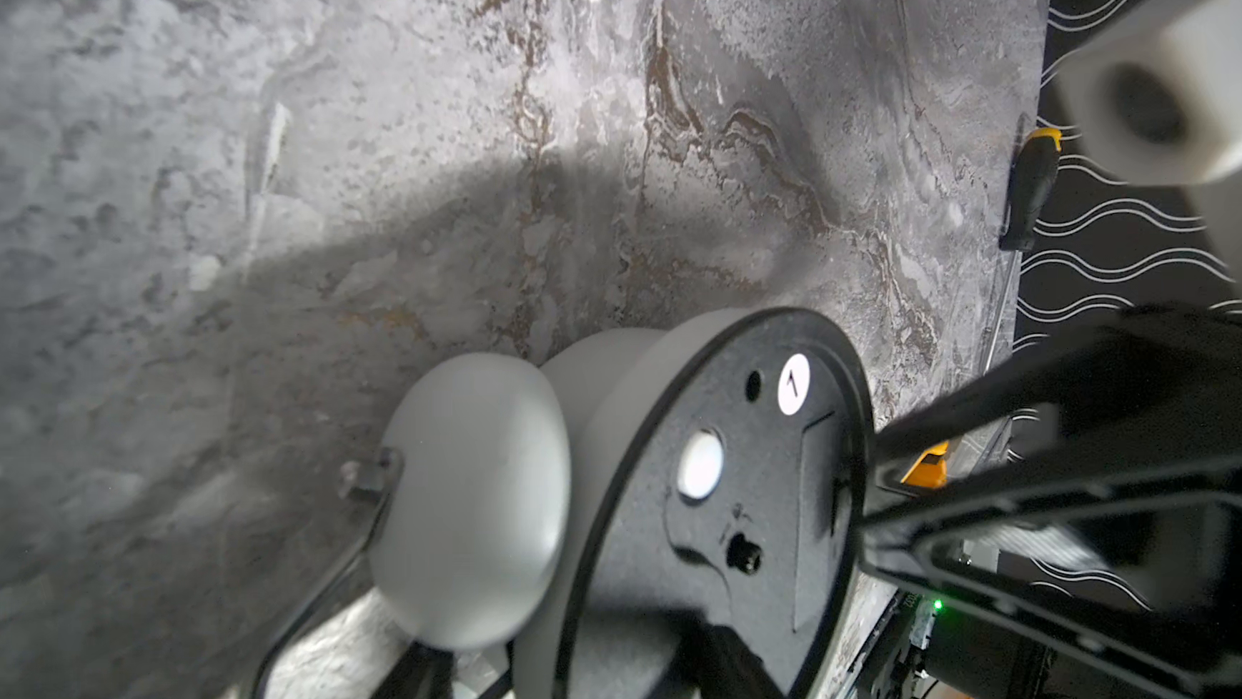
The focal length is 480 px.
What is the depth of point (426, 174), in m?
0.097
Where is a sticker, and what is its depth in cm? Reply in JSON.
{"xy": [794, 384], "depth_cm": 10.0}
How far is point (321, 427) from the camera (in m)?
0.092
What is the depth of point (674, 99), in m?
0.136
